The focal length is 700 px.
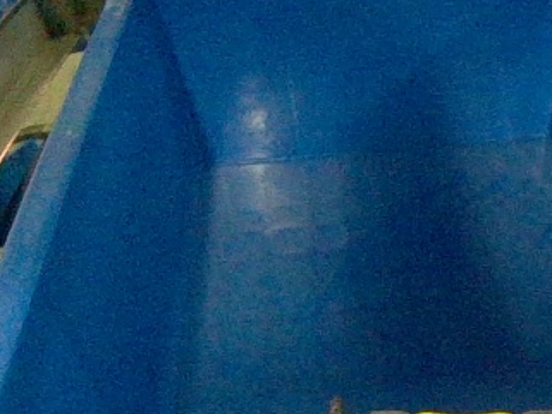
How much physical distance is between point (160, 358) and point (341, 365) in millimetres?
111

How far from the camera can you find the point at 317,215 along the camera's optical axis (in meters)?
0.560

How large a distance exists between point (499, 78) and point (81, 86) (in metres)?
0.342

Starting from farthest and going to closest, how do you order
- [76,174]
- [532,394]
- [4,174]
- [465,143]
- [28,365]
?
1. [4,174]
2. [465,143]
3. [532,394]
4. [76,174]
5. [28,365]

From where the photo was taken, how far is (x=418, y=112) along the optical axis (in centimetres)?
59.6

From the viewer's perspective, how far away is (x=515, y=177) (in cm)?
56.7

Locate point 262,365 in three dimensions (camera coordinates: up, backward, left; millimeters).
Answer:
(-102, -445, 9)

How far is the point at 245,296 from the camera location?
0.498 meters

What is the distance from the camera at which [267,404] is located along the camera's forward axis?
0.421 m

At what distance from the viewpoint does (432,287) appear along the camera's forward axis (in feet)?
1.578

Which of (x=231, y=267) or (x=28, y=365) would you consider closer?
(x=28, y=365)

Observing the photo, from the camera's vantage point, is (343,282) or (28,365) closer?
(28,365)

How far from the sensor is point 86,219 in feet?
1.099

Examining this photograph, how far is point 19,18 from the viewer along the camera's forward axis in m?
0.939

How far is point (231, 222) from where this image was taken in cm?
56.7

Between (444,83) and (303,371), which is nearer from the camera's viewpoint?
(303,371)

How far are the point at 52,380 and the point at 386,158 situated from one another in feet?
1.306

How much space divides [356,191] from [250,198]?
0.088 meters

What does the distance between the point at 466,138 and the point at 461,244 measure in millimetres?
133

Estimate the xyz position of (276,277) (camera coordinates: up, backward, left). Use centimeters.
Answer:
(-5.2, -51.1, 0.0)

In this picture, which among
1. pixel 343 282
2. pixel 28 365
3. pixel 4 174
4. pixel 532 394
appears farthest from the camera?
pixel 4 174

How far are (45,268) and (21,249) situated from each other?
1.3 cm

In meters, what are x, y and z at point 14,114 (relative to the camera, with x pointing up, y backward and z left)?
(0.102, -0.863, 0.293)
